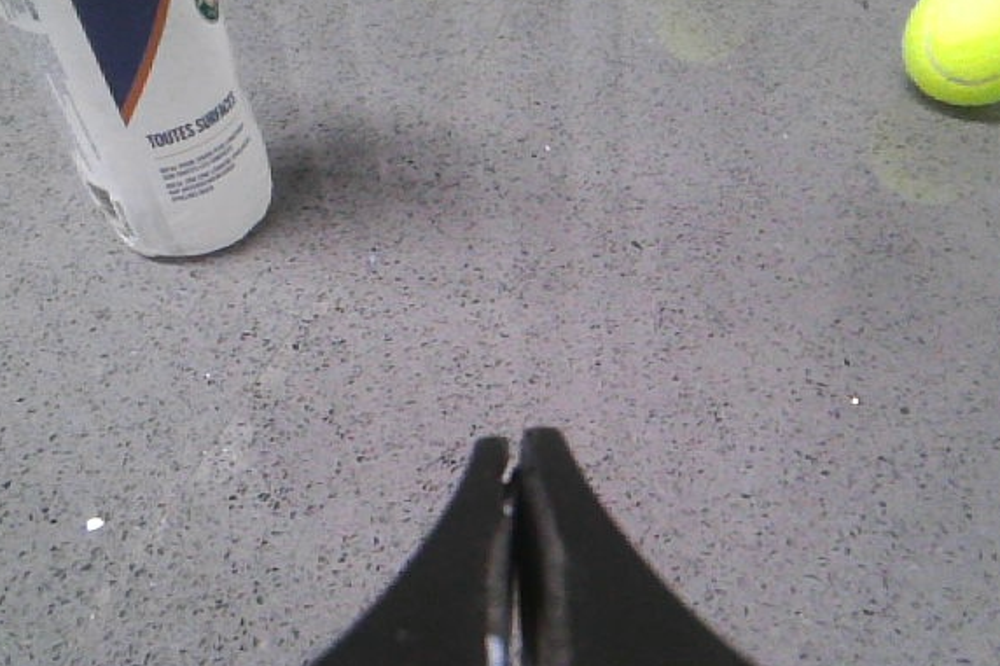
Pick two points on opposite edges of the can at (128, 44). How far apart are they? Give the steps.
Actual span ≈ 6.5 cm
Edge pixels: (42, 73), (221, 14)
Apparent span = √((221 − 42)² + (73 − 14)²) = 188 px
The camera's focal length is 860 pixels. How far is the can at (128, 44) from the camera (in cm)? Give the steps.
Depth = focal length × actual span / apparent span = 860 × 6.5 / 188 = 29.7 cm
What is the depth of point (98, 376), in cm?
33.4
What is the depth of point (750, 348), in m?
0.340
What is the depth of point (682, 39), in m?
0.501
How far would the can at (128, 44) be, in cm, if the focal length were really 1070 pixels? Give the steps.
Depth = focal length × actual span / apparent span = 1070 × 6.5 / 188 = 37.0 cm
